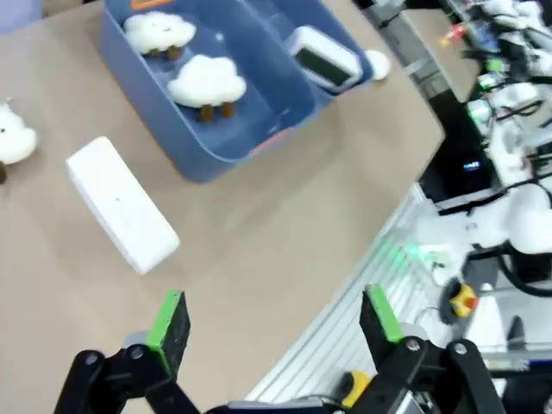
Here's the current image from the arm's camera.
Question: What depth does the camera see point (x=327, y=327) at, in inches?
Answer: 24.3 in

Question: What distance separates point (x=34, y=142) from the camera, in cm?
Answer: 26.5 cm

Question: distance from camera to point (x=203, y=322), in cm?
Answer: 34.7 cm

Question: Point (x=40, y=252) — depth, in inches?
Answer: 10.4 in

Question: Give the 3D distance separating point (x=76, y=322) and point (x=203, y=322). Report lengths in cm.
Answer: 14.8 cm

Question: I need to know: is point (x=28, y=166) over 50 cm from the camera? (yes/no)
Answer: no

